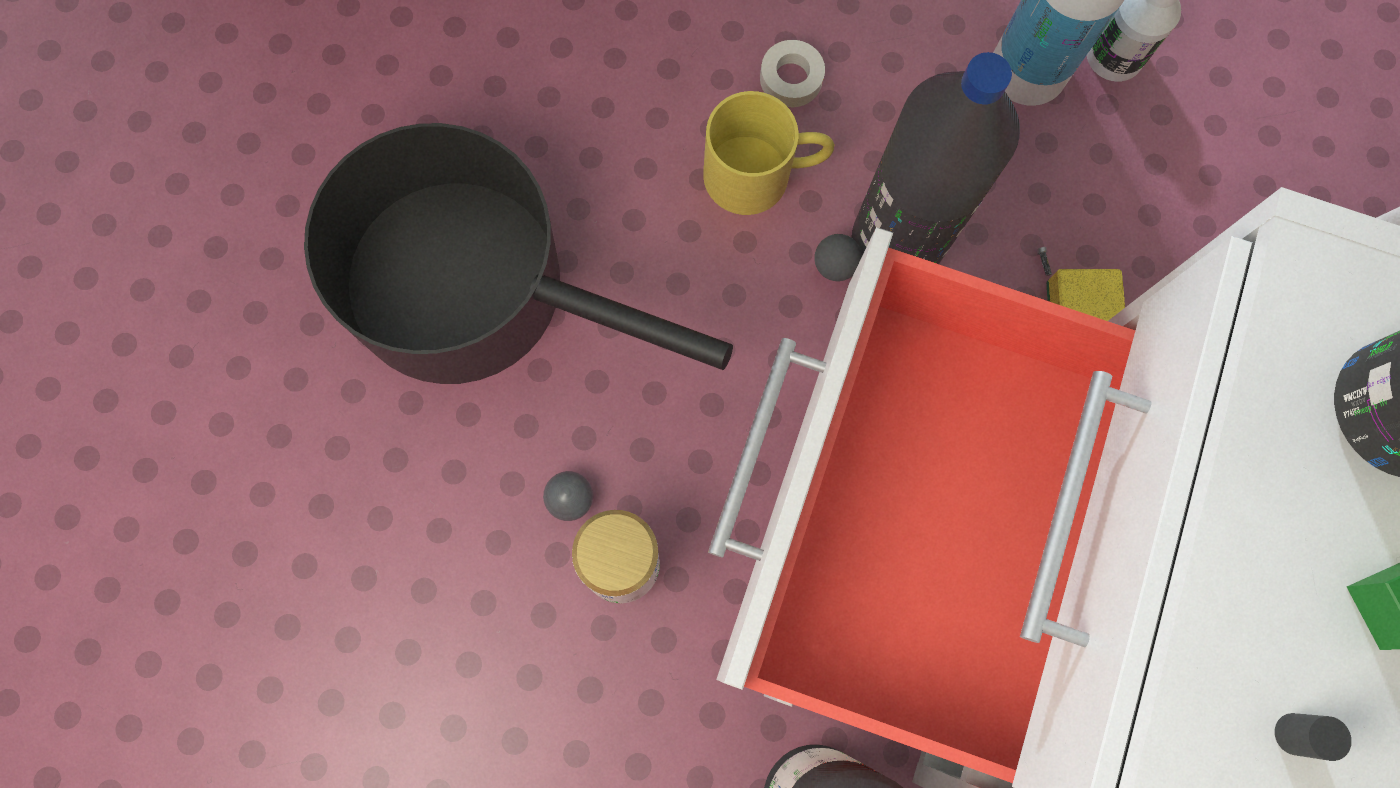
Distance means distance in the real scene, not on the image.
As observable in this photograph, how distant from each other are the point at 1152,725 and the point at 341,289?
2.461 feet

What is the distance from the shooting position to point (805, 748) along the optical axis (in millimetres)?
936

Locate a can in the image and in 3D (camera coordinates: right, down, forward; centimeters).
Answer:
(616,556), at (-6.4, 12.4, 87.1)

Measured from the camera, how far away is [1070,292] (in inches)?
40.22

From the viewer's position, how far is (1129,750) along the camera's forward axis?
0.56 m

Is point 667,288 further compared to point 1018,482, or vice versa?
point 667,288

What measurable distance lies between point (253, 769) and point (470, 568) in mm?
238

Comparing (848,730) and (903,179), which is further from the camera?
(848,730)

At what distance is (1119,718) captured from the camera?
56.3cm

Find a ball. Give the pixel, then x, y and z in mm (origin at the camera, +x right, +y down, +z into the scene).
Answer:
(837,257), at (122, -121, 1016)

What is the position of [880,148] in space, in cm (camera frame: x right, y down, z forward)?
(17.1, -23.3, 108.5)

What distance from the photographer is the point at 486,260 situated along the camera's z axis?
1046mm

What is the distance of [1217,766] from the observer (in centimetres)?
54.1

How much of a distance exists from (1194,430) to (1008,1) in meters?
0.67

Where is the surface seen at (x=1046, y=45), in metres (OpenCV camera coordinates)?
(0.303, -0.305, 1.000)

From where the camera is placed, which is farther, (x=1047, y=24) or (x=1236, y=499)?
(x=1047, y=24)

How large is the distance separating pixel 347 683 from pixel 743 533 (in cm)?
35.8

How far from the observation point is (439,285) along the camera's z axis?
1039 mm

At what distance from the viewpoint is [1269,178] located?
1.09 metres
